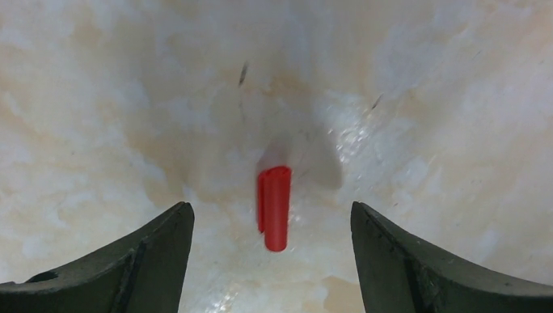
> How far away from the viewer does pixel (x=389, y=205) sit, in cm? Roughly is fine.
17 cm.
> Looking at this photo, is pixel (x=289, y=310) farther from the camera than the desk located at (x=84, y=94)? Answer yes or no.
Yes.
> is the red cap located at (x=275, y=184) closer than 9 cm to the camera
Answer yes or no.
No.
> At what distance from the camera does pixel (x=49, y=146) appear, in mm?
143 mm.
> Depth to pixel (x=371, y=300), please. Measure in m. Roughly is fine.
0.12 m.
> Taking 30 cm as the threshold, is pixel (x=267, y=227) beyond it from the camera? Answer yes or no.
No.
